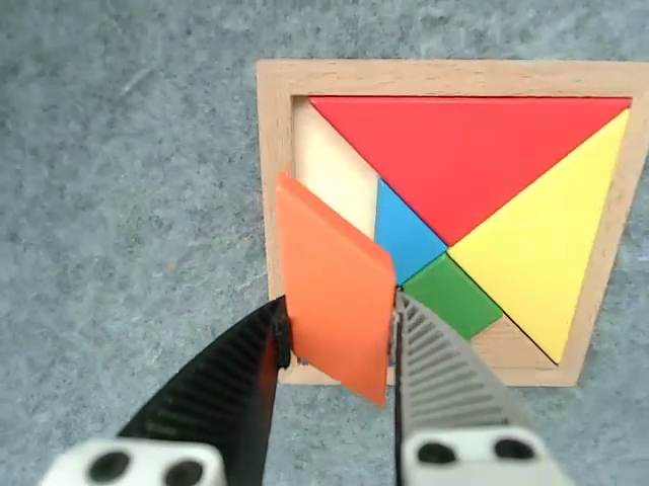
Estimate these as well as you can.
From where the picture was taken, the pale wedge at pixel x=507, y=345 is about 17.5 cm away.
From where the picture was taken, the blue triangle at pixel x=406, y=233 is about 15.5 cm away.
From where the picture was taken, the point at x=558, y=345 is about 17.4 cm away.
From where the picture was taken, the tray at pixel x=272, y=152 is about 14.5 cm away.
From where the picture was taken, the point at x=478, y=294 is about 16.5 cm away.
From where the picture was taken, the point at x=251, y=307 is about 18.1 cm away.
